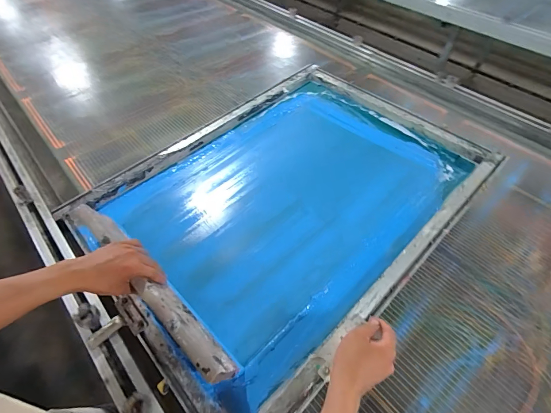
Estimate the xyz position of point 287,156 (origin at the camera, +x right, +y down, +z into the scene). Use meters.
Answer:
(0.035, -0.144, 0.886)

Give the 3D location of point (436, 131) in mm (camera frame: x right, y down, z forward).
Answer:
(449, -208, 855)

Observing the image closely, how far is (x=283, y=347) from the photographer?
0.571 meters

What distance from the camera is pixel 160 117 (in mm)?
1039

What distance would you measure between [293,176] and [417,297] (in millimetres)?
413

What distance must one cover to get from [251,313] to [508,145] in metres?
0.944

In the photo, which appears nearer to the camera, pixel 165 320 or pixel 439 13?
pixel 165 320

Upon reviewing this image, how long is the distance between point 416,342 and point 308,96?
2.552 ft

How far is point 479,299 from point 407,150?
1.346ft

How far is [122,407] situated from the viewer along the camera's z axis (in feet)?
1.630

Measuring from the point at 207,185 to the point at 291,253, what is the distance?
0.944 ft

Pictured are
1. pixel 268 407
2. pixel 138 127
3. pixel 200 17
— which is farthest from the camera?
pixel 200 17

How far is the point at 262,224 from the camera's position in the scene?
75.2 cm

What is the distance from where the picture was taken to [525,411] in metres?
0.533

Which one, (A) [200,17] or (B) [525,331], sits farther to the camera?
(A) [200,17]

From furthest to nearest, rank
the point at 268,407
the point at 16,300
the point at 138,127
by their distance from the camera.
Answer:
the point at 138,127 > the point at 268,407 > the point at 16,300

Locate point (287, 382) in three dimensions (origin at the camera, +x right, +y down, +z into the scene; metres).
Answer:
(0.019, 0.289, 0.527)

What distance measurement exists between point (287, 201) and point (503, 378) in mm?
545

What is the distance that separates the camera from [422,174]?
789 mm

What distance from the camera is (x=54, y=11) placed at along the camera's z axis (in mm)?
1433

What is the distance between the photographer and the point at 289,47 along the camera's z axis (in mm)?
1369

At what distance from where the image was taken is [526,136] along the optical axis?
98.3 cm

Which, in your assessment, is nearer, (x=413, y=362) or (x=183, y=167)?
(x=413, y=362)
